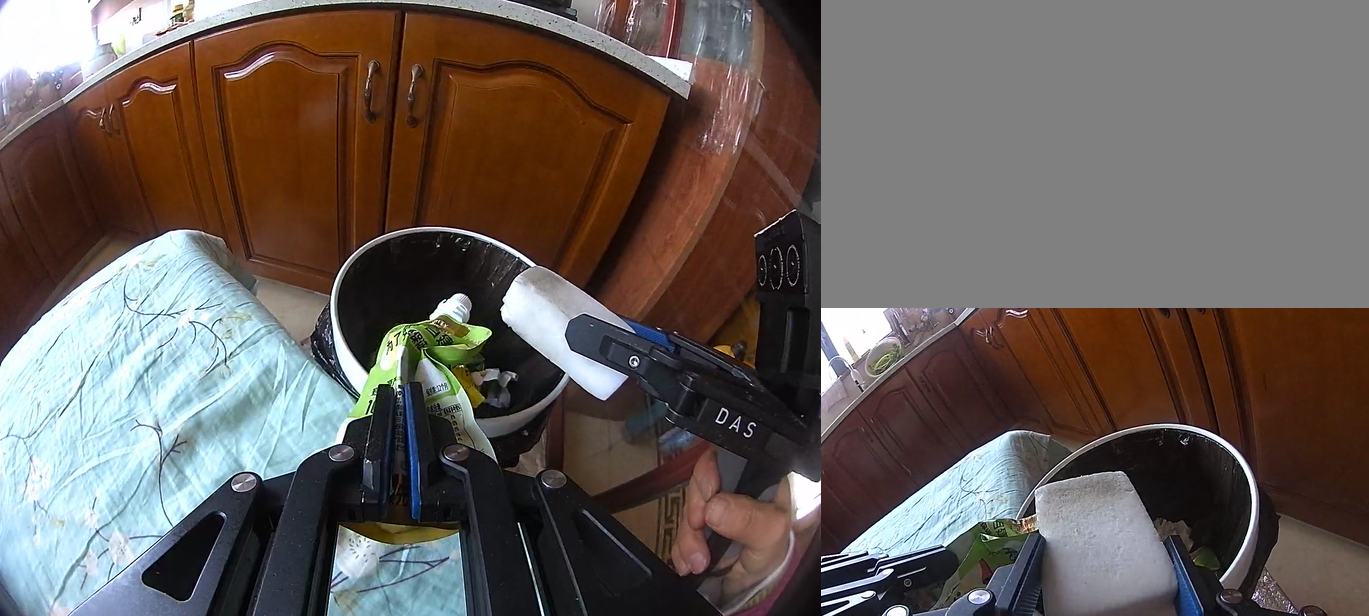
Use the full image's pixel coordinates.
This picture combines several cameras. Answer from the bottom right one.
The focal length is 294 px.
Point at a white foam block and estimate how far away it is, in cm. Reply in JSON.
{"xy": [1096, 543], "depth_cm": 11.2}
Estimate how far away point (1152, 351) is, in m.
0.558
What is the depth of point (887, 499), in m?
1.304
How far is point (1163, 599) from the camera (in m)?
0.092
